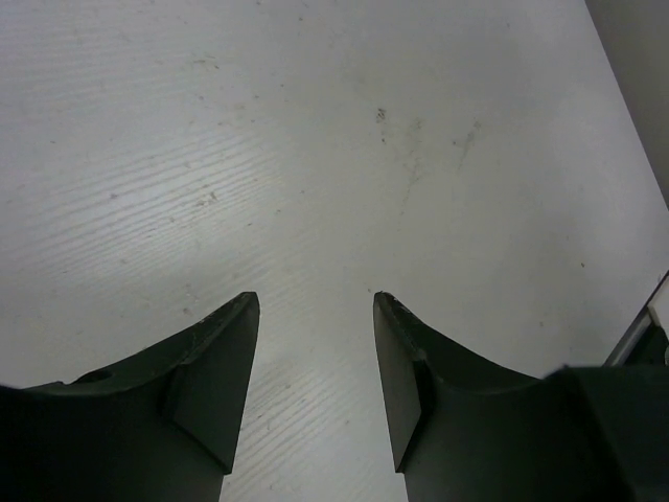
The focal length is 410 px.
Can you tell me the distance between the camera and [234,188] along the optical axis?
0.207 metres

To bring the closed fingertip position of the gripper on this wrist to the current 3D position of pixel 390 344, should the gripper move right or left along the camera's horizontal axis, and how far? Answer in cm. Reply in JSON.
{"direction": "right", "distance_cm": 2.2}

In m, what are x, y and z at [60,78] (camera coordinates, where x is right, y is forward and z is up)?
(-0.114, 0.173, 0.076)

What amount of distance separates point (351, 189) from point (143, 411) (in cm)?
20.0

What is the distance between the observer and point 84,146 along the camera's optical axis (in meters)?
0.174

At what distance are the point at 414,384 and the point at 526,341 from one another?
269 millimetres

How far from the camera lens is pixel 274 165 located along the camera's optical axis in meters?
0.221

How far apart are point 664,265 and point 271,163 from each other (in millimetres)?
488

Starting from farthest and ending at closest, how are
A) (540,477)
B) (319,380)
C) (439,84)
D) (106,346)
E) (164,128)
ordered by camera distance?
(439,84) → (319,380) → (164,128) → (106,346) → (540,477)

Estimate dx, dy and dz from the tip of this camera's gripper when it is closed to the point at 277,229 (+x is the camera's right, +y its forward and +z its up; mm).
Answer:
(-21, 67, 31)

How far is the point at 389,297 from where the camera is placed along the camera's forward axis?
13.3 cm

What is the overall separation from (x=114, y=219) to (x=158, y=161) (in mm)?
34

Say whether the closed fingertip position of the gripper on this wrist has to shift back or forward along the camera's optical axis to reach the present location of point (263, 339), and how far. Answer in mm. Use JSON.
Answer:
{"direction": "forward", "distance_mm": 54}

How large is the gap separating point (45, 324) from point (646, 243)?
552mm

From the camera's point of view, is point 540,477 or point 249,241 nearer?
point 540,477

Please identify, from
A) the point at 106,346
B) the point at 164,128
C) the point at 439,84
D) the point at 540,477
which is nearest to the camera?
the point at 540,477

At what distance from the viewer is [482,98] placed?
33.0cm

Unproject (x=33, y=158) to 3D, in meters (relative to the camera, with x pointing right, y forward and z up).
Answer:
(-0.119, 0.164, 0.040)

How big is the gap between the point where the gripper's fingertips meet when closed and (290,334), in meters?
0.067

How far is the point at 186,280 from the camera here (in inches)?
7.40

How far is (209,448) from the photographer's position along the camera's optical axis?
9.4 cm

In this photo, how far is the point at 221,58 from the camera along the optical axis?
0.214 meters

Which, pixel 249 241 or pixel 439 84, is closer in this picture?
pixel 249 241

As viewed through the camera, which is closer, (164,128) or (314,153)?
(164,128)

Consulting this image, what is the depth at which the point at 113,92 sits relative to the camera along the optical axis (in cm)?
18.3

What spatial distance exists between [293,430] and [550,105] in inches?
14.75

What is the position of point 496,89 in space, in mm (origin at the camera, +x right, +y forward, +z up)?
(143, 342, 142)
